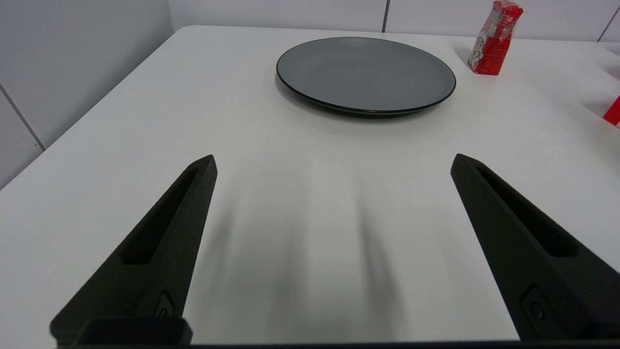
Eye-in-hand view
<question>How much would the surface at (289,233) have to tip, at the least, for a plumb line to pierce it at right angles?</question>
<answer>Around 0 deg.</answer>
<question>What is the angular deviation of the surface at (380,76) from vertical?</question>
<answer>Around 88 deg.</answer>
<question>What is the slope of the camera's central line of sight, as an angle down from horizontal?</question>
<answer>Around 41 deg.</answer>
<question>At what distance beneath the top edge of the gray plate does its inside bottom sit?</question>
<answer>Around 1.2 centimeters.</answer>
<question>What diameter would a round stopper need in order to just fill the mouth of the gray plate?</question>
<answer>Around 20.9 centimeters.</answer>
